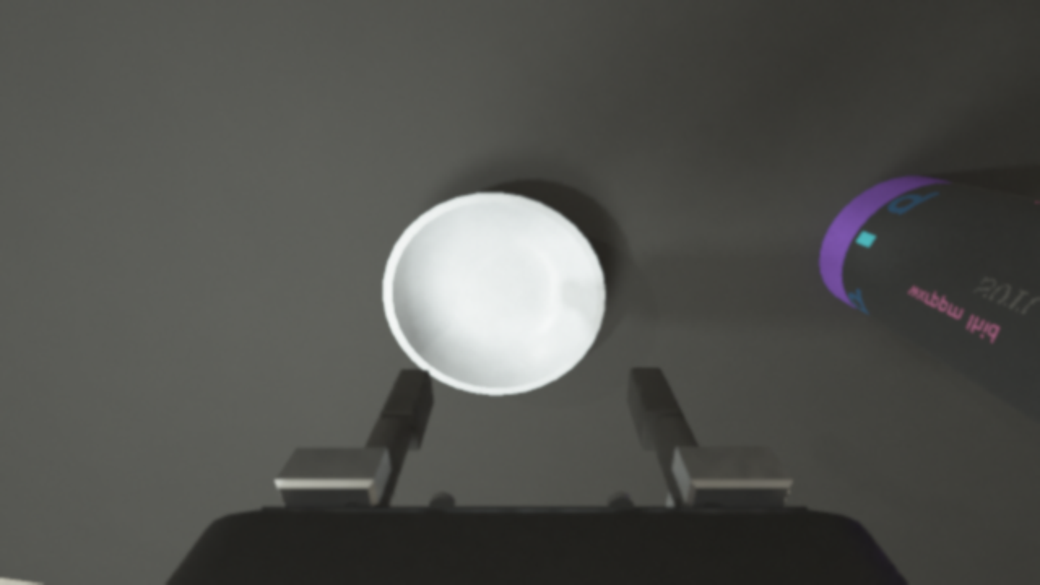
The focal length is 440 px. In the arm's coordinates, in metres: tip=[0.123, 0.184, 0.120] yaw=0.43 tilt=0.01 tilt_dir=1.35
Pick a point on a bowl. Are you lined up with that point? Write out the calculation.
Bowl: pixel (494, 293)
Spot straight below the gripper: (527, 289)
Error right in the image ~ -0.015 m
Error up in the image ~ -0.002 m
Image right, in the arm's axes = (cos(yaw), sin(yaw)) = (cos(0.43), sin(0.43)) = (0.909, 0.417)
Image up, in the arm's axes = (-sin(yaw), cos(yaw)) = (-0.417, 0.909)
Move = error right * image right + error up * image up = -0.015 * (0.909, 0.417) + (-0.002) * (-0.417, 0.909) = (-0.013, -0.008) m
Target = tip + move = (0.123, 0.184) + (-0.013, -0.008) = (0.110, 0.176) m
Distance to move = sqrt((-0.013)**2 + (-0.008)**2) = 0.015 m
Lined up (within 0.02 m)? 0.015 < 0.02, so yes
